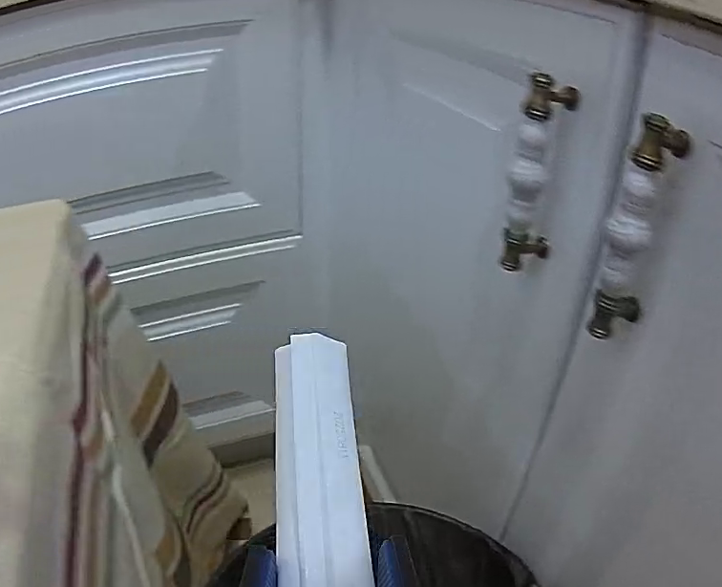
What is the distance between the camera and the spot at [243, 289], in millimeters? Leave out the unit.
703
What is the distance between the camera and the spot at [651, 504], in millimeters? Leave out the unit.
282
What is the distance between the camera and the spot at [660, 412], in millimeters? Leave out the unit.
275
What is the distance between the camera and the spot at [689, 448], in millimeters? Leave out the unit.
257
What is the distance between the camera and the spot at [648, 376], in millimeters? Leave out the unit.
281
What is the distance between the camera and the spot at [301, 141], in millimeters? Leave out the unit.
636
